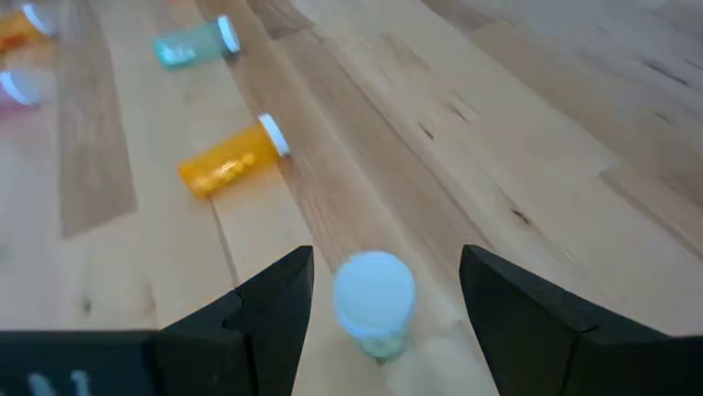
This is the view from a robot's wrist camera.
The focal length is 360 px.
If the screen darkens row by row starting at the top, which of the white cap at pixel [275, 132] or the small teal bottle at pixel [187, 47] goes dark first?
the small teal bottle
Dragging the small teal bottle at pixel [187, 47] to the right in the image: away from the centre or toward the centre?
toward the centre
